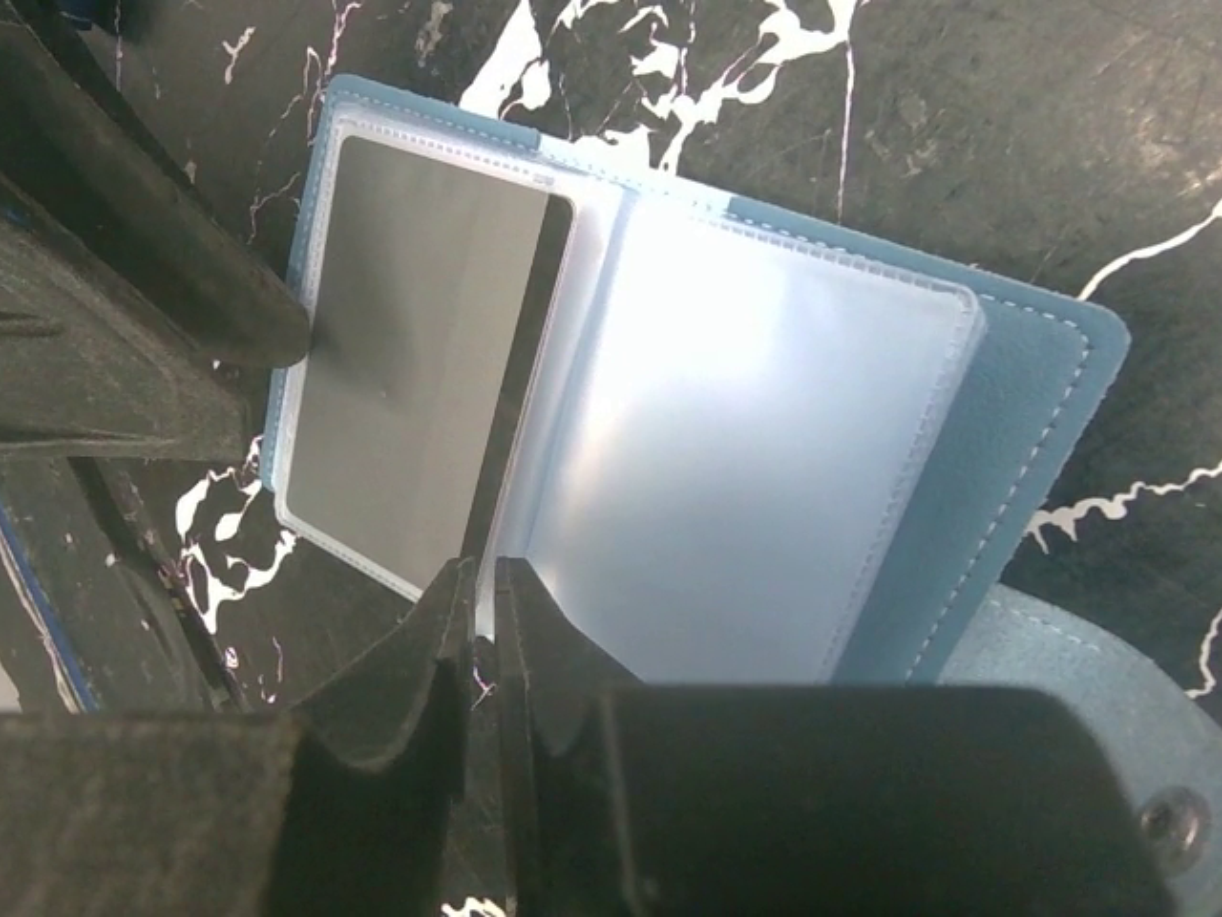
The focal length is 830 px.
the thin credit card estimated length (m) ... 0.087
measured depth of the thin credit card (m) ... 0.156
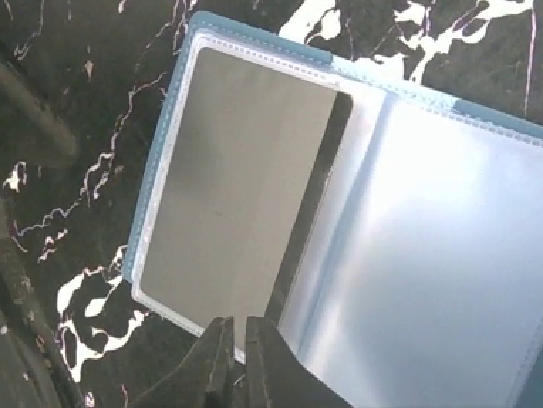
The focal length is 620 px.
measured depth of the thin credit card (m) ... 0.183
